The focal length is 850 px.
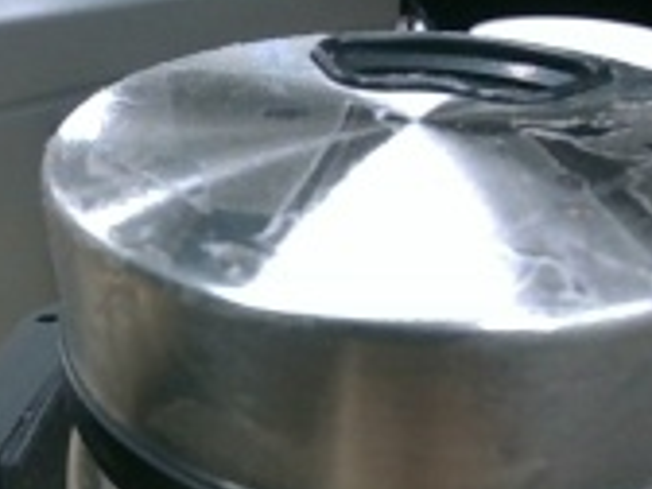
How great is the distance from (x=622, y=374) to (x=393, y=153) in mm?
27

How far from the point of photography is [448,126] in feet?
0.255

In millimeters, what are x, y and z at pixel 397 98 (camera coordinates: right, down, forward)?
(7, -14, 83)

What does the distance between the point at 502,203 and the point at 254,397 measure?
2.4 cm

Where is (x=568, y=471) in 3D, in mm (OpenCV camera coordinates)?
(17, 16, 60)

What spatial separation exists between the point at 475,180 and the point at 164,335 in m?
0.028

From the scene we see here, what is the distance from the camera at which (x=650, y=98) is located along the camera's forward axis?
0.277ft

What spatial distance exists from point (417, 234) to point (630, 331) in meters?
0.016

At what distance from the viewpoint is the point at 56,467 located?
0.269 feet

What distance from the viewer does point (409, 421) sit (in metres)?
0.057

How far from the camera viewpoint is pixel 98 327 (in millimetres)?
65

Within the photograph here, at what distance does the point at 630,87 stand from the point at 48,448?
6.8 cm

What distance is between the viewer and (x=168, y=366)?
0.200 ft

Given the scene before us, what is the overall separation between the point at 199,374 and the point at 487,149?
3.2cm

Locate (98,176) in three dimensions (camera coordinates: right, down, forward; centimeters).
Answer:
(-1.9, -0.6, 6.9)

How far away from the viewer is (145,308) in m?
0.060

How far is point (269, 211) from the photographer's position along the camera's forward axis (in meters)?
0.065

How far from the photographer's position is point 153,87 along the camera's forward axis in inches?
3.37
